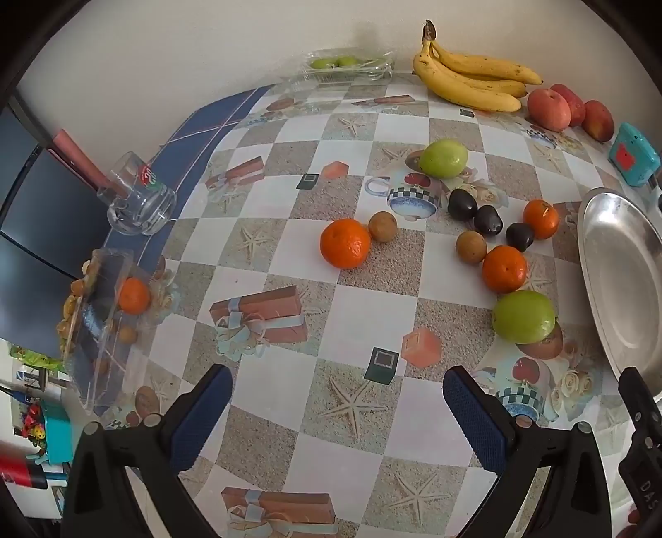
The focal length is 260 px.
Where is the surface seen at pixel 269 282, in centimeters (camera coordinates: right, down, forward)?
(-6.0, -0.8, 22.7)

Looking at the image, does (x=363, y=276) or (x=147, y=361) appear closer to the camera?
(x=363, y=276)

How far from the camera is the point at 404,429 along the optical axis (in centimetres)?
15.9

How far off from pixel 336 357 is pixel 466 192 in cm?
18.1

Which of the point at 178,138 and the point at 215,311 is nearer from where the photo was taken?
the point at 215,311

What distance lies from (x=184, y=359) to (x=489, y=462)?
10.29 inches

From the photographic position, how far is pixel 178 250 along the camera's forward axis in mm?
277

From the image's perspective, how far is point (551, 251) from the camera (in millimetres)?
174

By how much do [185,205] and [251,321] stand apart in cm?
22.7

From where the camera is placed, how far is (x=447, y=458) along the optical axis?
14.4cm

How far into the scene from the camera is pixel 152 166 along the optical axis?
1.347 feet

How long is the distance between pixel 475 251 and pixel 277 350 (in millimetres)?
177

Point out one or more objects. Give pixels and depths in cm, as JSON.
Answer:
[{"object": "patterned tablecloth", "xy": [289, 257], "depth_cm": 23.2}]

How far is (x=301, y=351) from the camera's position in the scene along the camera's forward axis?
197mm

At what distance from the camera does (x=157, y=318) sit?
0.813 feet

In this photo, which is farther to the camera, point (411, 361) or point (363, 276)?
point (363, 276)

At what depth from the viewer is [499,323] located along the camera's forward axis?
14.8 centimetres

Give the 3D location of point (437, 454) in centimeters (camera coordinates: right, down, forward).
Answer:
(7.5, 11.8, 14.7)
